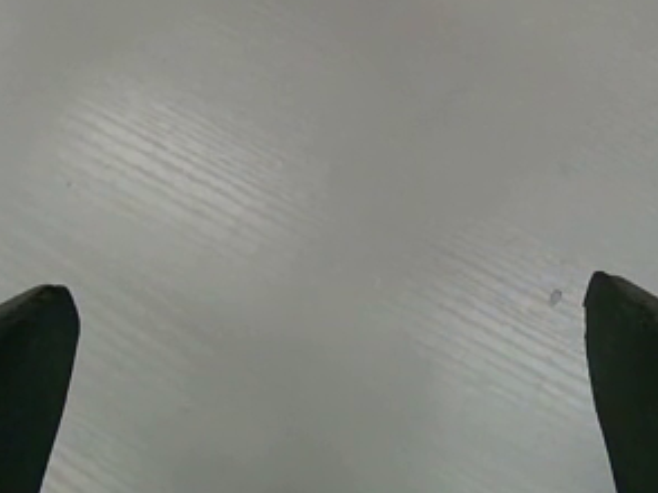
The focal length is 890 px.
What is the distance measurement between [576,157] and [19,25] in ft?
0.696

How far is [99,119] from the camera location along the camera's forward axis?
12.77 inches

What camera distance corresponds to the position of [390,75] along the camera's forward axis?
321 millimetres

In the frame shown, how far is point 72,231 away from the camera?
32.0 centimetres

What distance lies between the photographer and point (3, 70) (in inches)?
12.94

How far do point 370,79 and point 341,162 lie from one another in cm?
3.3

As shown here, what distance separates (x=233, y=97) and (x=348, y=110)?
4.2 cm

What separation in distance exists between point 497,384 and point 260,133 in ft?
0.399

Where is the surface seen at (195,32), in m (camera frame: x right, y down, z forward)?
(-0.049, -0.080, 0.327)

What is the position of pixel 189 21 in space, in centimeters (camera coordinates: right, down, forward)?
(-5.2, -8.4, 32.8)

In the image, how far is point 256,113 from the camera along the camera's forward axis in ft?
1.055

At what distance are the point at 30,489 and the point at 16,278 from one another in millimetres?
198

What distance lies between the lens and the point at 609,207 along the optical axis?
1.019 feet

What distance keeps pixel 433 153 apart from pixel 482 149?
0.058ft

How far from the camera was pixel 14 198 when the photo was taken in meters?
0.322

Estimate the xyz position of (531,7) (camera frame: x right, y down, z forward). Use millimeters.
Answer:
(75, -89, 322)

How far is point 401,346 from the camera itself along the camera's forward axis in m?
0.308

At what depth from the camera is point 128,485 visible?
0.307 meters
